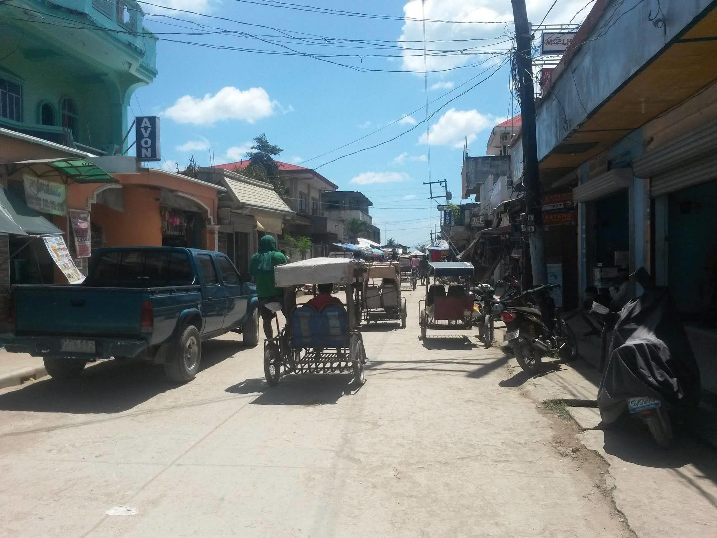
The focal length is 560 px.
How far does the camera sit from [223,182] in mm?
20312

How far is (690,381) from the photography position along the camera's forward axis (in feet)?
16.3

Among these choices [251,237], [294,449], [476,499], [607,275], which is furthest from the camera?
[251,237]

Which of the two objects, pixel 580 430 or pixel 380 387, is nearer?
pixel 580 430

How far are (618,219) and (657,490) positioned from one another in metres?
11.0

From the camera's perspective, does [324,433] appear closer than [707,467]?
No

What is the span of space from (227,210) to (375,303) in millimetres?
7727

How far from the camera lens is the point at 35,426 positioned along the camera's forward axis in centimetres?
568

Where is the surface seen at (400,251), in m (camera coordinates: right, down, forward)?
(4.08, -1.66, 54.00)

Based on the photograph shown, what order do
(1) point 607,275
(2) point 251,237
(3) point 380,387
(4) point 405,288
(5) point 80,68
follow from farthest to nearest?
(4) point 405,288 → (2) point 251,237 → (5) point 80,68 → (1) point 607,275 → (3) point 380,387

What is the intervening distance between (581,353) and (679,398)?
4838mm

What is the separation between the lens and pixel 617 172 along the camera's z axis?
35.5 ft

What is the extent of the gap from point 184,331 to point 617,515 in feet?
18.6

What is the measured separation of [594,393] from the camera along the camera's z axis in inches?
271

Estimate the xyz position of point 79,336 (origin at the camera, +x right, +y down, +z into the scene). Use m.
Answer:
(-3.34, 0.81, 6.70)

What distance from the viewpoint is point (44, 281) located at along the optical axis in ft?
39.2

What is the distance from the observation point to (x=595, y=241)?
541 inches

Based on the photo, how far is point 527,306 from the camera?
9.63 metres

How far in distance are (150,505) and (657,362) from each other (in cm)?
429

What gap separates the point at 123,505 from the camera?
3.80 meters

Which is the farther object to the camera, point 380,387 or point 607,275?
point 607,275

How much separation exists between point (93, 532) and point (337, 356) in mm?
4410

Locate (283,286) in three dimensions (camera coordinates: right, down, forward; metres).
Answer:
(-1.03, 0.24, 7.64)
